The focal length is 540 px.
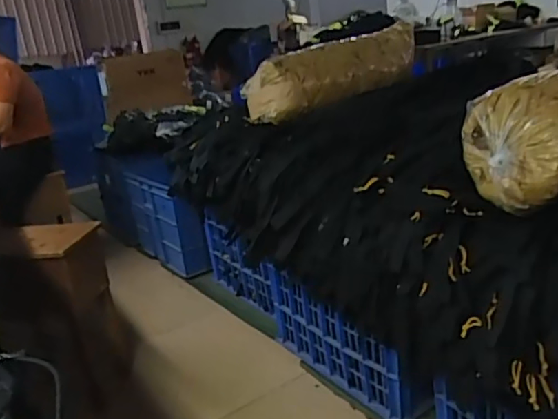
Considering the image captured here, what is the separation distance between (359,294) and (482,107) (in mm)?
518

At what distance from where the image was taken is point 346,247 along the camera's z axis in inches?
50.04

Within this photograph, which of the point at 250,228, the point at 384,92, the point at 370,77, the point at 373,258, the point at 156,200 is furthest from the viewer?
the point at 156,200

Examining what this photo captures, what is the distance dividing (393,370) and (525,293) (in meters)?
0.596

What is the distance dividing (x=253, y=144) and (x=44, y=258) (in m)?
0.671

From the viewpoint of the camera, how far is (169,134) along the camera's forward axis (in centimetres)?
287.4

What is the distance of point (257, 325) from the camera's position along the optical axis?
7.138 ft

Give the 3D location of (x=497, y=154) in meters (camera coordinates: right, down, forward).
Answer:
(0.402, -0.101, 0.995)

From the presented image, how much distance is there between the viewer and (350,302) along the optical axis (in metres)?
1.316

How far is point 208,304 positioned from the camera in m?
2.302

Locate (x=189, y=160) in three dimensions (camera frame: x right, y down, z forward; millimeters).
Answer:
(-291, -159, 1769)

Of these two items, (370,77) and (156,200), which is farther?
(156,200)

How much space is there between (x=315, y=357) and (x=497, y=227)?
2.934ft

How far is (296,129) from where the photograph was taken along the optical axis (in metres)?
1.475

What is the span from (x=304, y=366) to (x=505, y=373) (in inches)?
35.64

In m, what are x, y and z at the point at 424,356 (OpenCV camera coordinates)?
(0.293, 0.298, 1.097)

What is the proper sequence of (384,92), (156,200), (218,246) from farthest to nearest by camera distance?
(156,200) > (218,246) > (384,92)

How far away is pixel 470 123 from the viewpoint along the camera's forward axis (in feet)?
3.405

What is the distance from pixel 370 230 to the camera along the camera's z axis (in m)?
1.178

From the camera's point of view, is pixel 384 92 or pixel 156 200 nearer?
pixel 384 92

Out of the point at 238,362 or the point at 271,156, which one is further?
the point at 238,362

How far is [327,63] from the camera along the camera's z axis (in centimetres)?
166.9

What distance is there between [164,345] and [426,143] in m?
1.225
